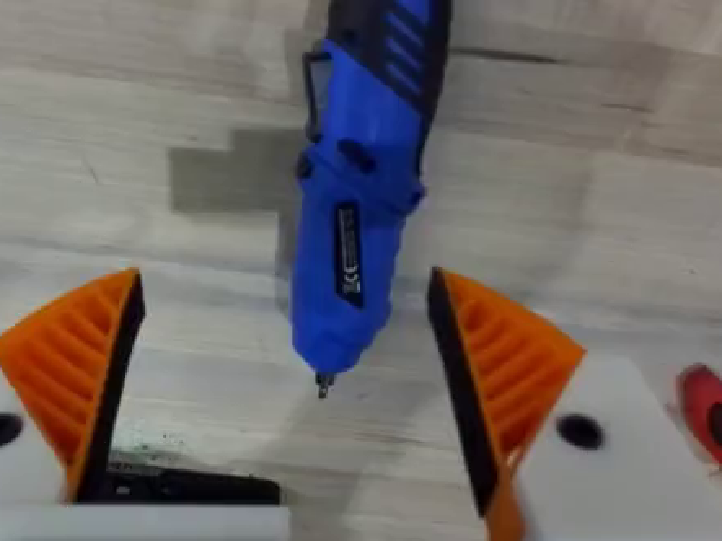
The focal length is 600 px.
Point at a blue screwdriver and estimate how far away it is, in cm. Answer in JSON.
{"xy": [361, 181], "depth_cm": 24.3}
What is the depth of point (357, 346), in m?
0.282
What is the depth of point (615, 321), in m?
0.321
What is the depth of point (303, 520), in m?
0.399
